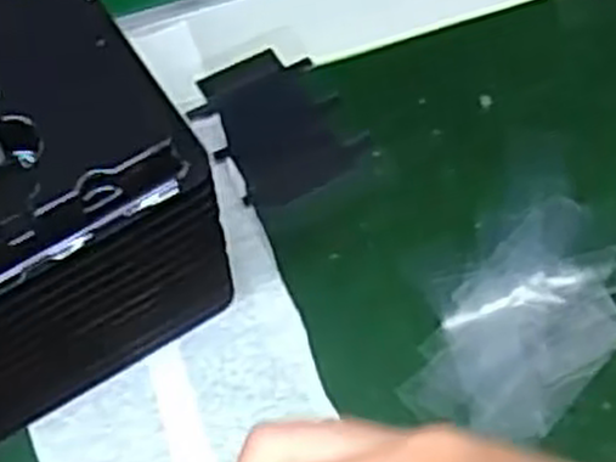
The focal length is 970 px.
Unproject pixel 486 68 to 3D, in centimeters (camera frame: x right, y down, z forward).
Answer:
(6.5, -5.9, 35.5)

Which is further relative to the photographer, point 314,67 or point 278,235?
point 314,67

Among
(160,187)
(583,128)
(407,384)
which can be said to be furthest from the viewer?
(583,128)

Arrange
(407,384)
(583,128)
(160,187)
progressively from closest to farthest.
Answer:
(160,187) < (407,384) < (583,128)

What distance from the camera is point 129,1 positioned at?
1.238 ft

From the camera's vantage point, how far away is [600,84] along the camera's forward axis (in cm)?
35.3

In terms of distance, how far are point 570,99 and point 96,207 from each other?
19.1cm

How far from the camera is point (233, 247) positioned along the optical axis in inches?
12.60

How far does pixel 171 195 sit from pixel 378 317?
0.309 ft

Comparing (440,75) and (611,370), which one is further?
(440,75)

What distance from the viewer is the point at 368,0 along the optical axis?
0.37 metres

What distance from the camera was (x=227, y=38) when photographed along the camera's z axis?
0.36 m

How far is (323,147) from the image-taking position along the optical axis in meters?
0.34

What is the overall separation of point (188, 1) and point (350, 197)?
0.361 ft

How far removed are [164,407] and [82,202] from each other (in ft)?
0.29

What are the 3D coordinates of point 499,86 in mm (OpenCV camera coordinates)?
(69, -52, 350)

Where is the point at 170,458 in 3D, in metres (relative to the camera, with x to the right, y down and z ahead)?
(-0.041, 0.068, 0.288)

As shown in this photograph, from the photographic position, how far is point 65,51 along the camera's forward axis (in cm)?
25.0

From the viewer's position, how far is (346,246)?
322mm

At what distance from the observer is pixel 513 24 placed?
364 millimetres

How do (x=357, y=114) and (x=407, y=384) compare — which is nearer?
(x=407, y=384)

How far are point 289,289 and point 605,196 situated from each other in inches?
4.42

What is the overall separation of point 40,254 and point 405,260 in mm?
129
